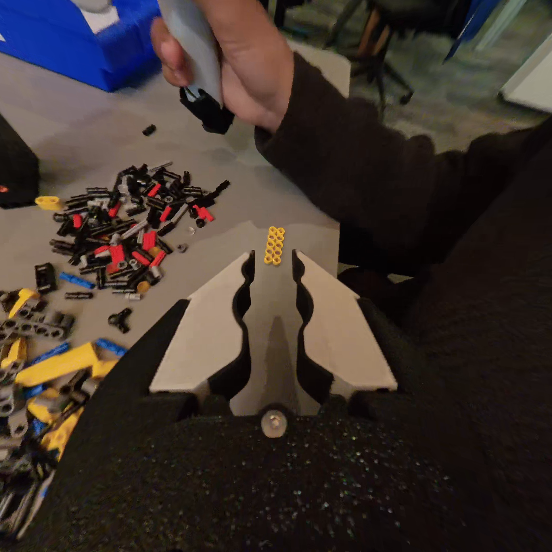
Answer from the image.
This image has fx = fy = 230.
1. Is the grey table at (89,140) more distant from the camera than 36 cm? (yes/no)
no
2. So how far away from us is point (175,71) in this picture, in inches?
around 6.7 in
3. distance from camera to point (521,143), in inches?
around 7.8 in
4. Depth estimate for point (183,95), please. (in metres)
around 0.196 m
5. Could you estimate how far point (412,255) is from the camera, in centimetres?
around 27.4 cm
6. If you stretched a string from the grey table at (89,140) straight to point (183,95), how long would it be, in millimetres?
around 116 mm
